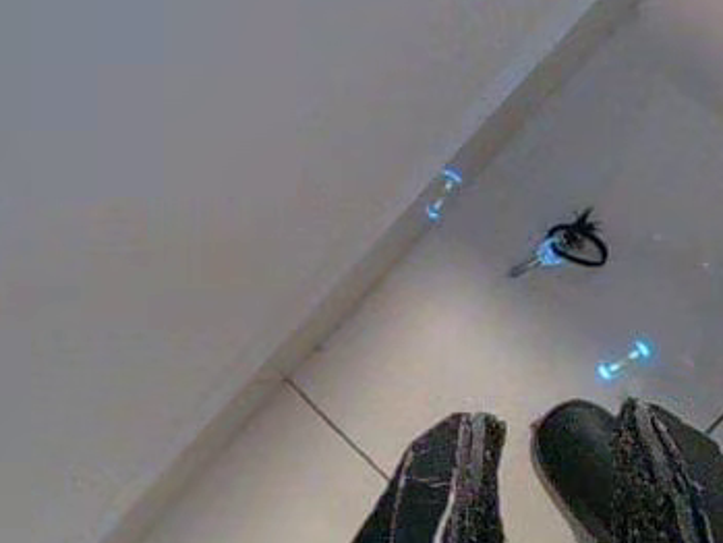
Question: At what distance from the camera does the point at <485, 289> appear?
Answer: 26.6 inches

Question: What distance is the point at <367, 525> from the camera at?
Answer: 3.3 inches

Question: Work out how far the point at <641, 541> is from the point at <485, 289>.
Answer: 23.2 inches

Question: Work out how far the point at <641, 541> is from the camera's viewpoint.
Answer: 3.6 inches

Question: Distance of the point at <647, 415> from the lens?
Answer: 3.9 inches

